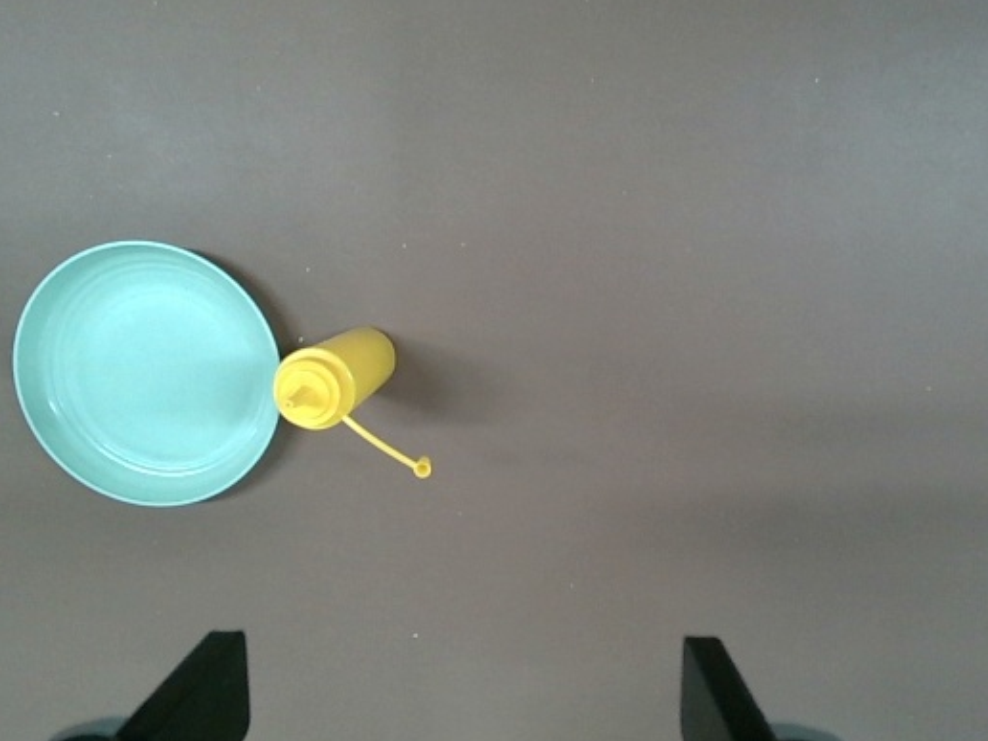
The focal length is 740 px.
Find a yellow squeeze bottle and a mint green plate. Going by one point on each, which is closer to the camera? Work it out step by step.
Yellow squeeze bottle: at (330, 378), depth ≈ 41.0 cm
Mint green plate: at (142, 349), depth ≈ 55.6 cm
Depths: 41.0 < 55.6
Answer: yellow squeeze bottle
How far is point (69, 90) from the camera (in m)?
0.528
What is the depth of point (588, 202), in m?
0.538
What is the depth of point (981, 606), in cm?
59.5
